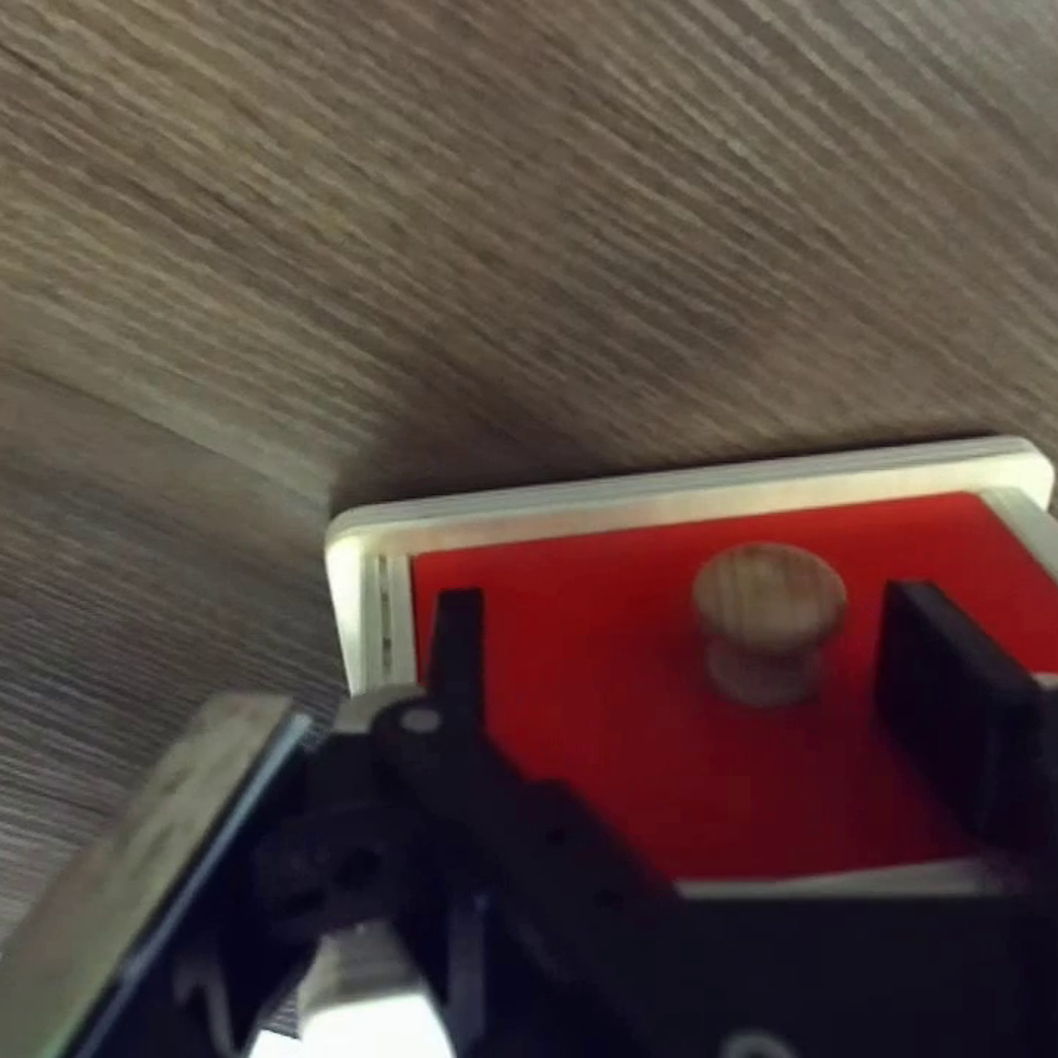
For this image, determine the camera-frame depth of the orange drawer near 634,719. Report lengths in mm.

170 mm.

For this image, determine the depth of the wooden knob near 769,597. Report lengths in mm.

172 mm.

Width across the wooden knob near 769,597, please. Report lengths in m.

0.021 m.

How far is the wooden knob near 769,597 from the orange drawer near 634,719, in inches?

1.1 in.

